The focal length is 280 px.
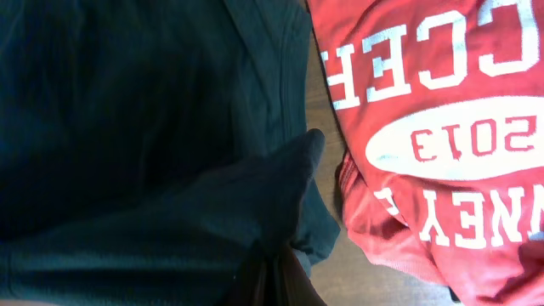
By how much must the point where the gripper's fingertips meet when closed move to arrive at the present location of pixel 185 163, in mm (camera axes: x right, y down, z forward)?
(-88, -23, 194)

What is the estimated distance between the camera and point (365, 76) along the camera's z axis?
0.225m

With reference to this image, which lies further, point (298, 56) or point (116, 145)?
point (116, 145)

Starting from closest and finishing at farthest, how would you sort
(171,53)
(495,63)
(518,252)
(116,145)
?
(495,63)
(518,252)
(171,53)
(116,145)

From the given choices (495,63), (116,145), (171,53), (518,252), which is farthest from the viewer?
(116,145)

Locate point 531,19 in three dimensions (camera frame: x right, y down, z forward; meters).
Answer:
(0.161, -0.081, 0.168)

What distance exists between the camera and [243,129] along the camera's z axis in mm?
269

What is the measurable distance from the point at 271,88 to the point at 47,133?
272mm

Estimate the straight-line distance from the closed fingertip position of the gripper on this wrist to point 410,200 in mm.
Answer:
176

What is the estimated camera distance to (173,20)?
27.6 cm

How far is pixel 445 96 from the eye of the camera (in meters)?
0.200

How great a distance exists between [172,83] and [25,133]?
19.4 cm

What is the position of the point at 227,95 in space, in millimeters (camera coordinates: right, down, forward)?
(-42, -56, 273)

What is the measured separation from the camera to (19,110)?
1.044ft

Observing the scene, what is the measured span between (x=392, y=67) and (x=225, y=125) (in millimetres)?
158

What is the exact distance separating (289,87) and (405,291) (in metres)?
0.226

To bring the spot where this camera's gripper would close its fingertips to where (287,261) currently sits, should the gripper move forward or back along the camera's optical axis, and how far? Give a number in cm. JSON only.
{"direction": "back", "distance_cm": 2.1}

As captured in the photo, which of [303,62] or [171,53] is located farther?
[171,53]

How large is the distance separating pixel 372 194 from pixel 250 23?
0.189 meters

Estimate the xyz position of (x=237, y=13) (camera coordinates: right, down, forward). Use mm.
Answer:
(-30, -129, 254)

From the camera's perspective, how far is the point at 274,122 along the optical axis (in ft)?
0.856

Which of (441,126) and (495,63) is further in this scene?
(441,126)

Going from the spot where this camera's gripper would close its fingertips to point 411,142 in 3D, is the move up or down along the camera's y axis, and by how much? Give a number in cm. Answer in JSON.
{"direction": "up", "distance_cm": 4.3}

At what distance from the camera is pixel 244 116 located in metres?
0.268

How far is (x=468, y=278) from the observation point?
21.1 centimetres

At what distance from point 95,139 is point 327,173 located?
0.261m

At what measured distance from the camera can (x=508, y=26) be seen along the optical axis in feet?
0.568
